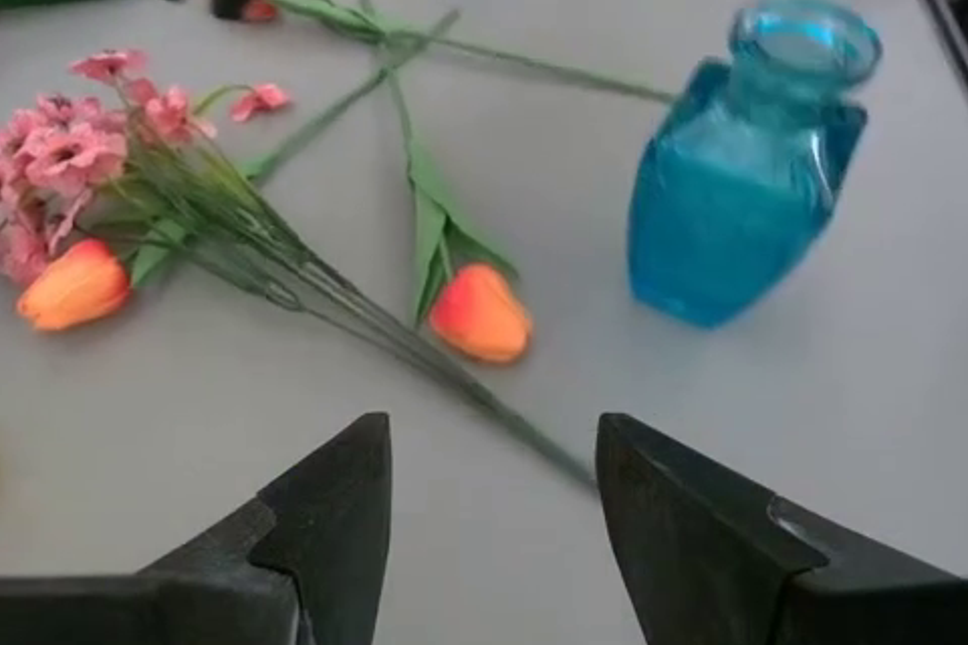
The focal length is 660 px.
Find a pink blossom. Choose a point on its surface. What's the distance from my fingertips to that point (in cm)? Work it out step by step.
Where the fingertips would meet: pixel (494, 447), depth ≈ 11.0 cm
Pink blossom: pixel (269, 97), depth ≈ 38.3 cm
Forward = object depth − fingertip depth = 38.3 − 11.0 = 27.3 cm
Right of the fingertips ≈ -10.7 cm
Down from the fingertips ≈ -15.8 cm
Distance = √(forward² + right² + down²) = √(27.3² + (-10.7)² + (-15.8)²) = 33.3 cm
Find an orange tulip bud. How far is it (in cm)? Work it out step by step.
Position in the image: (79, 289)
Opposite edges: (32, 325), (117, 260)
Apparent span = √((117 − 32)² + (325 − 260)²) = 107 px
True span ≈ 4.6 cm
Depth = focal length × true span ÷ apparent span = 660 × 4.6 ÷ 107 = 28.4 cm
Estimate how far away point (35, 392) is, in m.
0.281
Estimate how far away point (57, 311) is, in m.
0.280
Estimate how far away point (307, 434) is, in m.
0.270
